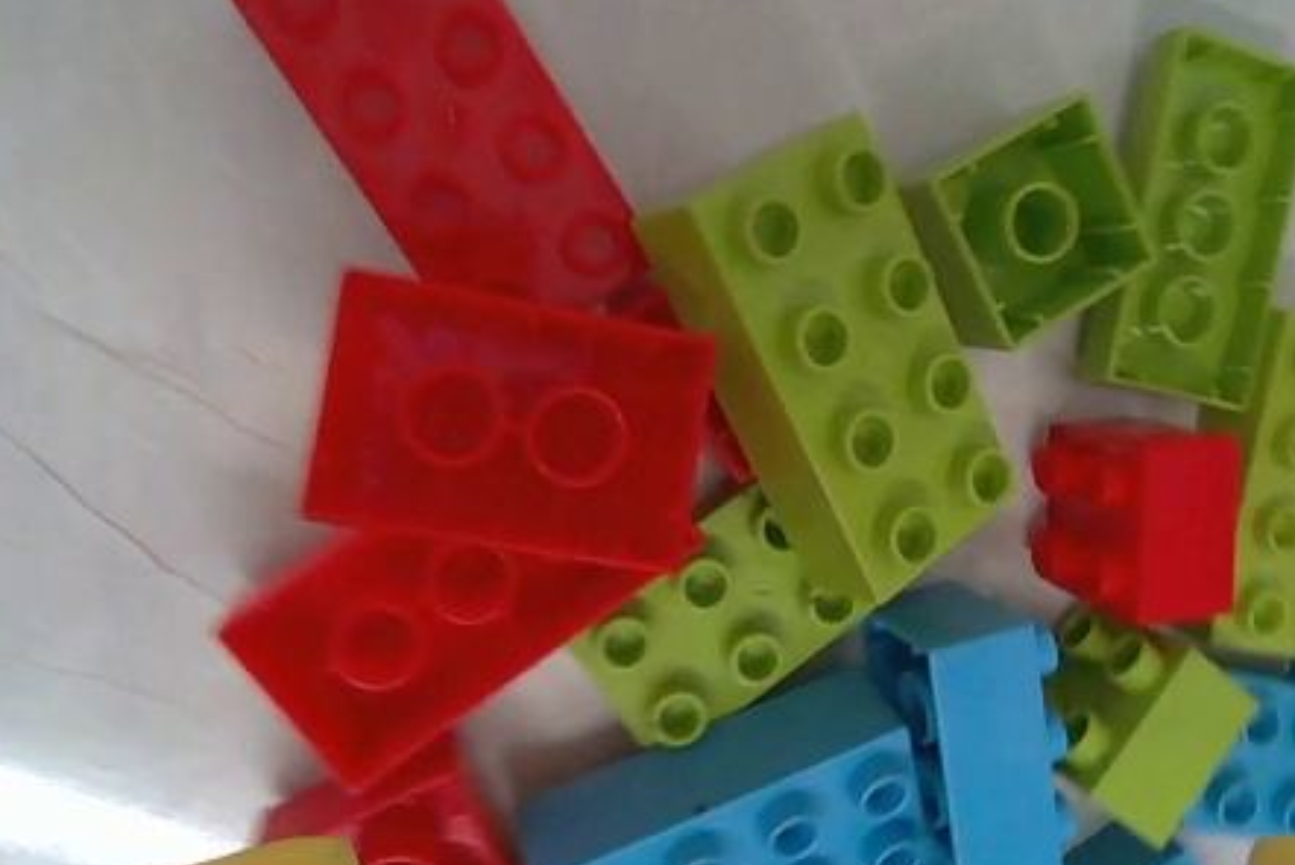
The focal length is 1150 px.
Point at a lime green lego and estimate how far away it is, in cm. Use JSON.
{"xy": [1214, 139], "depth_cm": 21.2}
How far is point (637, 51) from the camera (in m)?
0.187
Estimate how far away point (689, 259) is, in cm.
15.5
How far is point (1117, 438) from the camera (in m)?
0.198
